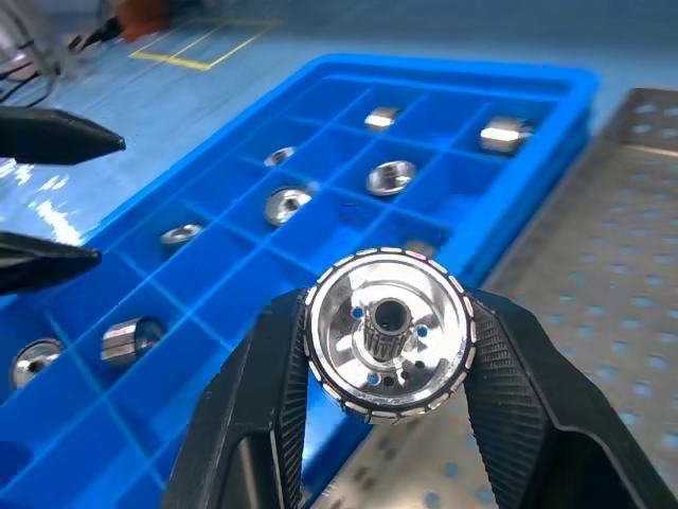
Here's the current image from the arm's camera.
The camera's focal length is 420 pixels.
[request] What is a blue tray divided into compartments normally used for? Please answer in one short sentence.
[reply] It is normally used for storing and organising small parts separately.
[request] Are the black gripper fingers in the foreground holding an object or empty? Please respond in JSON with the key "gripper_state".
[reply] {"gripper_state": "holding an object"}
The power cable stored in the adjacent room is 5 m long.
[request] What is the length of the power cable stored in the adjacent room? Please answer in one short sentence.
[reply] The power cable is 5 m long.
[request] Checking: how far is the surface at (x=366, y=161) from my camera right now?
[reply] It's roughly 29.4cm from the lens.
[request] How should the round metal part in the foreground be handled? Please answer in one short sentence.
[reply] It should be gripped firmly but gently by its outer rim to avoid dropping or scratching it.
